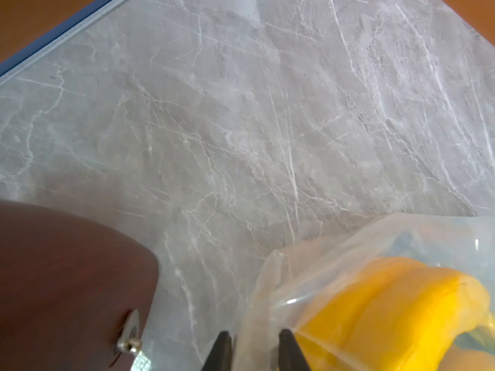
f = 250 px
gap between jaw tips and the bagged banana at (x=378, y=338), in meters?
0.054
